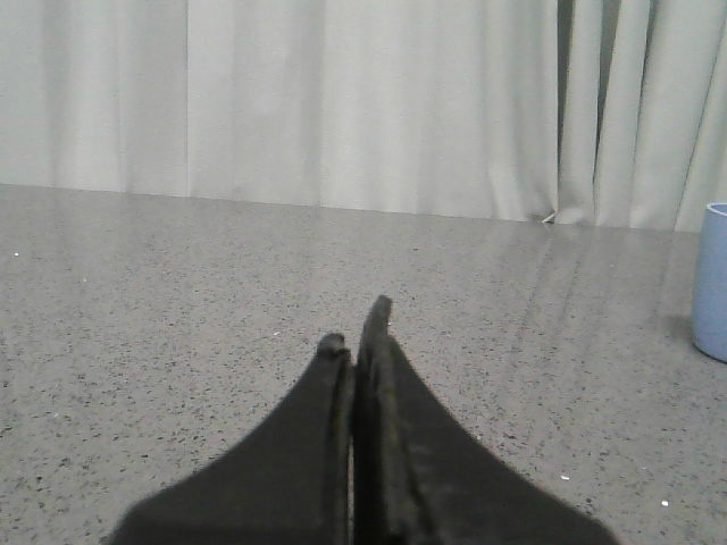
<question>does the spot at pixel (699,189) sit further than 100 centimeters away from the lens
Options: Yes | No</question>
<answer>No</answer>
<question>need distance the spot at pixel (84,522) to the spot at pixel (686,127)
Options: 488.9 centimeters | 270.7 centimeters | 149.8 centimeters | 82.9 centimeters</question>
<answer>82.9 centimeters</answer>
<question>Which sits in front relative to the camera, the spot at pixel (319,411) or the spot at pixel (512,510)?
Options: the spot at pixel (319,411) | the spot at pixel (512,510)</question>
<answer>the spot at pixel (512,510)</answer>
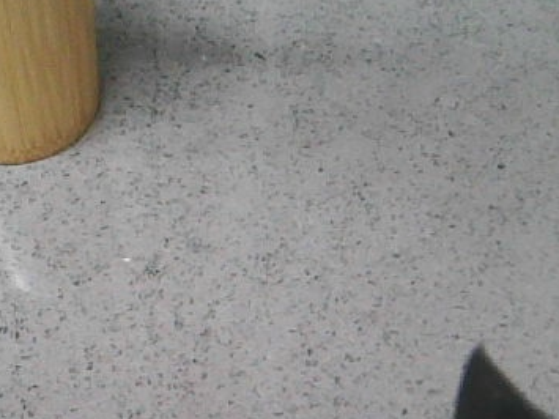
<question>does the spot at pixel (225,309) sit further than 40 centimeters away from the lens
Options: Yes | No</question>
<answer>No</answer>
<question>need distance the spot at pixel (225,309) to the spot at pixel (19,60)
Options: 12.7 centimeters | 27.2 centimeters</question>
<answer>12.7 centimeters</answer>
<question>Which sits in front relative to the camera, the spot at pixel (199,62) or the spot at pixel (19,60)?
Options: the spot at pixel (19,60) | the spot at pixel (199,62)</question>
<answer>the spot at pixel (19,60)</answer>
